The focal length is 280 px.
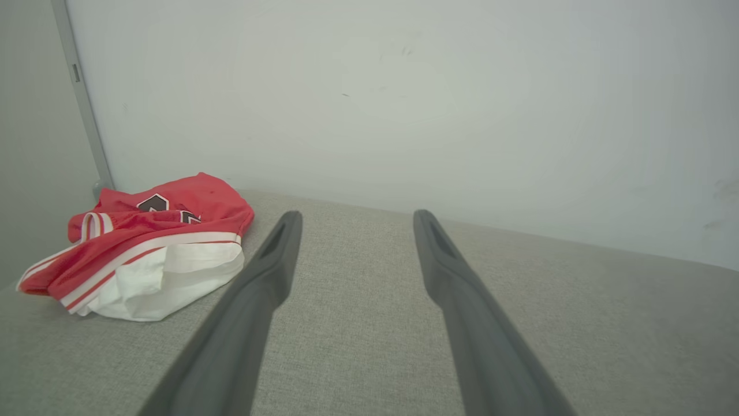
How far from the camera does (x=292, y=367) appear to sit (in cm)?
22.3

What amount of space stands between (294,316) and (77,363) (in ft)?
0.56

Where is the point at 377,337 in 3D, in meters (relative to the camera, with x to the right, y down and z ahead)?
(0.010, 0.126, 0.255)

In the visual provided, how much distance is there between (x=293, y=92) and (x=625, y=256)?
26.25 inches

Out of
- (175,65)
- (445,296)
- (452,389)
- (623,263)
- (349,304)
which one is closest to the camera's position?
(445,296)

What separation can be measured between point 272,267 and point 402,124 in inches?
21.30

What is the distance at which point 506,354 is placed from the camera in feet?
0.18

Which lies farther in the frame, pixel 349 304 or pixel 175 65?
pixel 175 65

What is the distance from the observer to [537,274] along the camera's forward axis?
36.3 cm

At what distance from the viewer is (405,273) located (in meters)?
0.34

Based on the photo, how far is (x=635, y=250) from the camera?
635 millimetres

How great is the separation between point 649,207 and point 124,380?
2.951 feet

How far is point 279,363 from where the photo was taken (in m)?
0.23

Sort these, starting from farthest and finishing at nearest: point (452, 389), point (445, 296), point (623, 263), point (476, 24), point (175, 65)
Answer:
point (175, 65)
point (476, 24)
point (623, 263)
point (452, 389)
point (445, 296)

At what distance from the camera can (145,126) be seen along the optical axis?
2.147ft

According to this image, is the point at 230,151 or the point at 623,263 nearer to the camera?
the point at 623,263

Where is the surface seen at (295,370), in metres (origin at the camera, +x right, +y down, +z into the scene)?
(-0.057, 0.137, 0.221)

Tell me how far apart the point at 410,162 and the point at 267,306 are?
0.56m

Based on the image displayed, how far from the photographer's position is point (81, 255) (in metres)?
0.24

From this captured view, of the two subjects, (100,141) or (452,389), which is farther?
(100,141)

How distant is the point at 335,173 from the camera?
64.5 centimetres

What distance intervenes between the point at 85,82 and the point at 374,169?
2.313 feet

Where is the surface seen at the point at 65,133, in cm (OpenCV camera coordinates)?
(-67.8, -14.5, 59.7)
